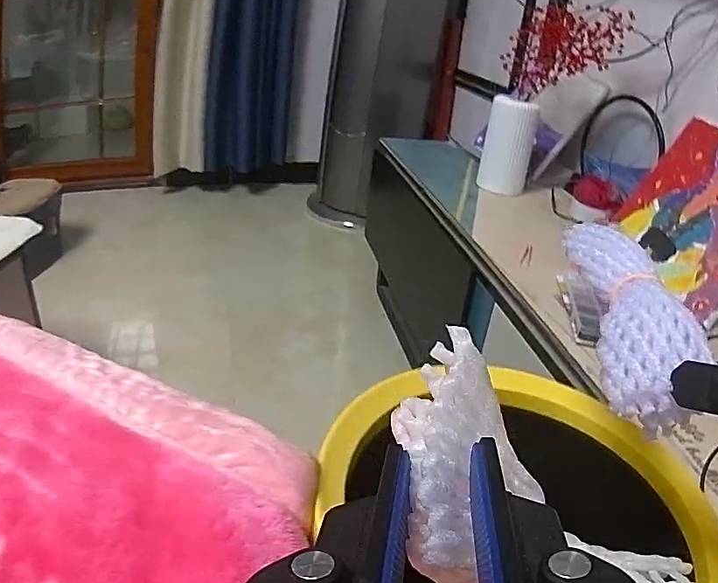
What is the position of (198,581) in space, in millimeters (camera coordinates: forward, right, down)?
(186, -68, 113)

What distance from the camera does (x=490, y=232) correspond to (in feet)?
2.871

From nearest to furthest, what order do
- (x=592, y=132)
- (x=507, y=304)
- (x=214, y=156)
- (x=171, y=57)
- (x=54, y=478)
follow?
(x=54, y=478), (x=507, y=304), (x=592, y=132), (x=171, y=57), (x=214, y=156)

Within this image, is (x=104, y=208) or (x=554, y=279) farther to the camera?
(x=104, y=208)

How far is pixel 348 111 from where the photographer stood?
1.793m

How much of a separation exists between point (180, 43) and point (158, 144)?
40.5 cm

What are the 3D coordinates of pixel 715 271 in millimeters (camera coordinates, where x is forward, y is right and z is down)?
(675, 526, -40)

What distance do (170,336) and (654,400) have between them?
4.098 ft

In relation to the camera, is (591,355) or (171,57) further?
(171,57)

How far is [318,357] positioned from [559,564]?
121.3cm

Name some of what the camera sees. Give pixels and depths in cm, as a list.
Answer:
- pink blanket [86, 410]: 26.4 cm

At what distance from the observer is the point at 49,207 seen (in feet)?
4.730

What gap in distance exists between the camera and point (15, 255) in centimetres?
77.2

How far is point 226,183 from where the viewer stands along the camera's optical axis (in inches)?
87.04

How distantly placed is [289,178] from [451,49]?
2.825 ft

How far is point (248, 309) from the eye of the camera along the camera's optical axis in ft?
4.687

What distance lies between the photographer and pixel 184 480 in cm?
23.1

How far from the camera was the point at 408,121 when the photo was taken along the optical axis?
1.874 meters
